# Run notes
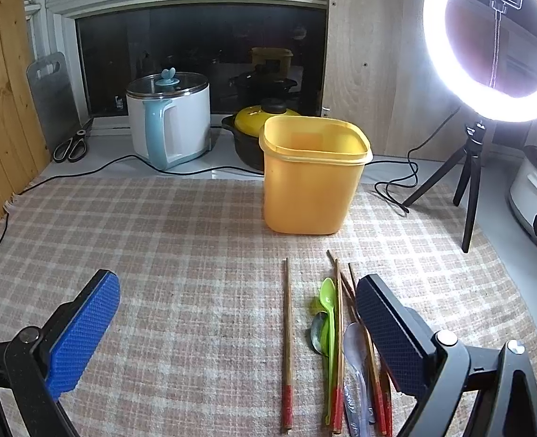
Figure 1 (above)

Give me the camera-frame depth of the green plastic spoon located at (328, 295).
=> 13.1 inches
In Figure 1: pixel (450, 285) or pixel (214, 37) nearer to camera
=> pixel (450, 285)
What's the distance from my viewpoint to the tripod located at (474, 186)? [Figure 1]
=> 15.4 inches
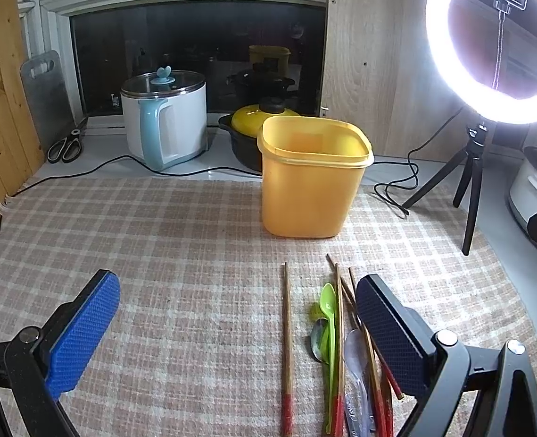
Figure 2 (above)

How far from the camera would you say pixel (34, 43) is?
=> 16.2 inches
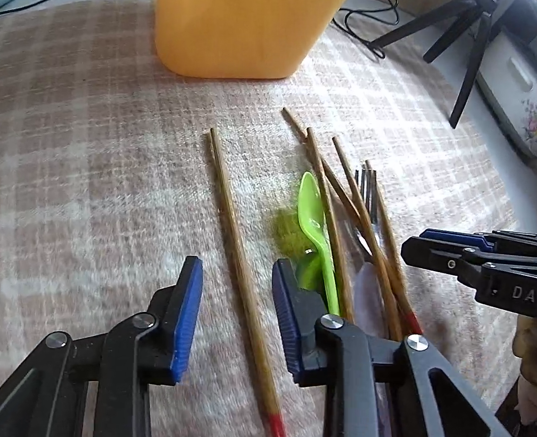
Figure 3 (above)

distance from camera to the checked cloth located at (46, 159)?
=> 5.3 inches
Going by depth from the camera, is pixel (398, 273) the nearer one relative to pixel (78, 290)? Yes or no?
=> no
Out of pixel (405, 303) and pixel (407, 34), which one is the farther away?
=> pixel (407, 34)
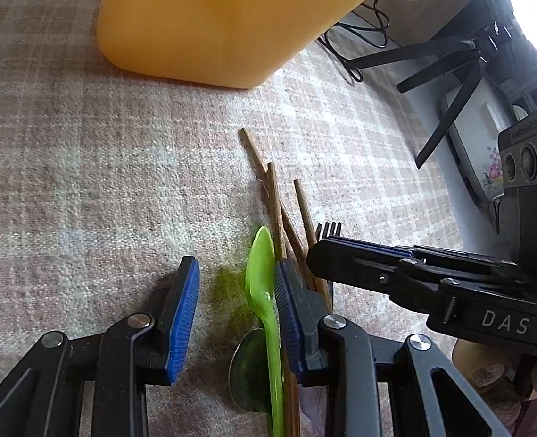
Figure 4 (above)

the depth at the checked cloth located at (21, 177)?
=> 3.5 inches
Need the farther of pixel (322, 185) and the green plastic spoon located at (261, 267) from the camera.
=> pixel (322, 185)
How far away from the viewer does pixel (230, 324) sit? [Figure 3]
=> 5.8 inches
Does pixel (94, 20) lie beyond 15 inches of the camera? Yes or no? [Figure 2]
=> yes
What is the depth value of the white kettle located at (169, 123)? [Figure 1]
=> 18.8 inches
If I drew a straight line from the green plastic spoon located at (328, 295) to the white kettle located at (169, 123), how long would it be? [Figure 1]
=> 15.1 inches
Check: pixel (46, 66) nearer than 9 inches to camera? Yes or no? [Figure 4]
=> yes
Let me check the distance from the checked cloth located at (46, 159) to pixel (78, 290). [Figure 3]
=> 3.3 inches
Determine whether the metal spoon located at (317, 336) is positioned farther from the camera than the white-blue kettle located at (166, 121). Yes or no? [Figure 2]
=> no
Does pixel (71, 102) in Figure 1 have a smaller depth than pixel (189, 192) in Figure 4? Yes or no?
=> no
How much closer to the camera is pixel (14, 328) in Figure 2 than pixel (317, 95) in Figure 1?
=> 17.6 inches
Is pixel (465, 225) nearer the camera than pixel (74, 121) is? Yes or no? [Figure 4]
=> no
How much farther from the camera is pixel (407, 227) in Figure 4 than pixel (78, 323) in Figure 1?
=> 7.6 inches
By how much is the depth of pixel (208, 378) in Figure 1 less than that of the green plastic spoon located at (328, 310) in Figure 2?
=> 2.3 inches
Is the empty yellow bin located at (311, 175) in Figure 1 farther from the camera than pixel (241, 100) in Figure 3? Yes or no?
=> yes
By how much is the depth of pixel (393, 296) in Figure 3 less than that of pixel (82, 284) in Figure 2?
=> 5.3 inches
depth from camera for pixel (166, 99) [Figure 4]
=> 5.7 inches
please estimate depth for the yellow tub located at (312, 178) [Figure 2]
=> 13.4 inches
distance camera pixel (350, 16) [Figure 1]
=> 18.7 inches
